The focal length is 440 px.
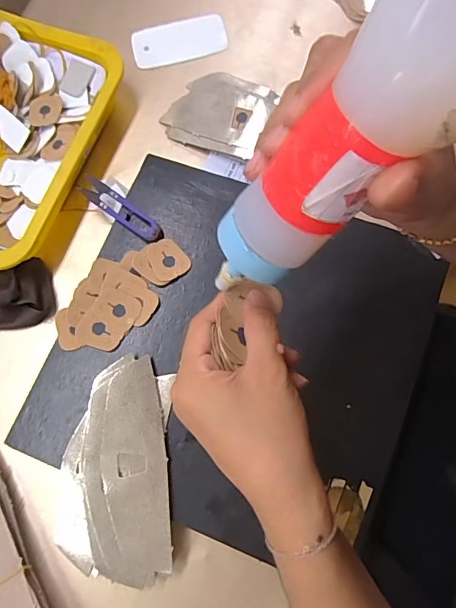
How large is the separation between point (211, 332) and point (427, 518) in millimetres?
272

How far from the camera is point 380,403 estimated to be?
36.1cm

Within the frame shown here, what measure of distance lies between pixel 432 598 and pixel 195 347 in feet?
1.037

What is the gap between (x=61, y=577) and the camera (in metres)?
0.347

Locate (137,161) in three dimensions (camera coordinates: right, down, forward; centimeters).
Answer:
(-9.4, -14.4, 46.0)

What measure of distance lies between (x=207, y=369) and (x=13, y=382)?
261 mm

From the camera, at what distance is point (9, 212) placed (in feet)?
1.449

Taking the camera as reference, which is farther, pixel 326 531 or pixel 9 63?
pixel 9 63

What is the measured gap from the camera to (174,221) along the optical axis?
1.368ft

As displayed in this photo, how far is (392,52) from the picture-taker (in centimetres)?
14.8

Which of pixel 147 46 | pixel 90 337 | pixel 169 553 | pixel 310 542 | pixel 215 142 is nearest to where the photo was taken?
pixel 310 542

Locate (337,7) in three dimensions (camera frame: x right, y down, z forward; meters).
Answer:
(0.123, -0.327, 0.506)

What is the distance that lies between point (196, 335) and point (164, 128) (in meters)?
0.311

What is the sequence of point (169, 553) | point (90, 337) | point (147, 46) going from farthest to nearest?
1. point (147, 46)
2. point (90, 337)
3. point (169, 553)

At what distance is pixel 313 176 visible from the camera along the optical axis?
0.174 meters

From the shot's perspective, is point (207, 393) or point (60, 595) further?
point (60, 595)

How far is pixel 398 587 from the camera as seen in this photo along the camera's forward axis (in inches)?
14.35

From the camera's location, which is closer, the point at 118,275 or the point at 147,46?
the point at 118,275

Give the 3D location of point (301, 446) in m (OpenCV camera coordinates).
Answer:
(0.037, 0.072, 0.213)

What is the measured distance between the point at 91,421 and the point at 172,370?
7.8 cm

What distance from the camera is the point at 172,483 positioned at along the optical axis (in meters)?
0.349

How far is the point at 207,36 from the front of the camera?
0.496 m

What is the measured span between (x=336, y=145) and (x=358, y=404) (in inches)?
10.04
